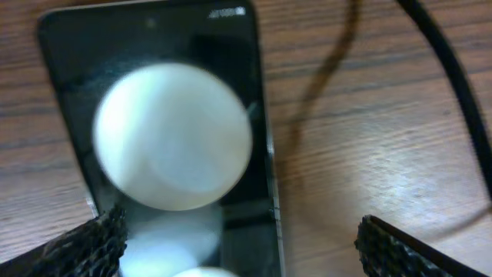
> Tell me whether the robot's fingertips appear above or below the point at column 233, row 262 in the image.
above
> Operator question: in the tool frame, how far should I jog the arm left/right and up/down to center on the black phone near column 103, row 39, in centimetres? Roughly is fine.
5 to the left / 7 up
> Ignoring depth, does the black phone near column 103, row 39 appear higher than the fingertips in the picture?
yes
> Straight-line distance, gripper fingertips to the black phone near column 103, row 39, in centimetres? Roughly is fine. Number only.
9
